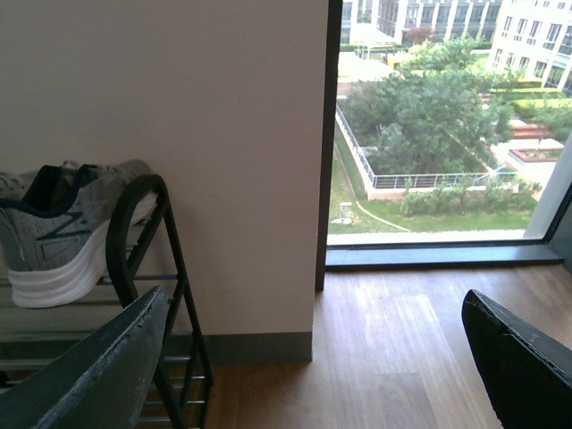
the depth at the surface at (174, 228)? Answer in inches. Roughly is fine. 23in from the camera.
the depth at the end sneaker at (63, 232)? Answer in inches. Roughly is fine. 14in from the camera.
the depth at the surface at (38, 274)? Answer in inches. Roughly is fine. 13in from the camera.
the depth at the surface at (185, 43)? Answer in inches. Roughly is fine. 18in from the camera.
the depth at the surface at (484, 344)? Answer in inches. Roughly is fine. 3in from the camera.
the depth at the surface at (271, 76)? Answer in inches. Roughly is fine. 19in from the camera.
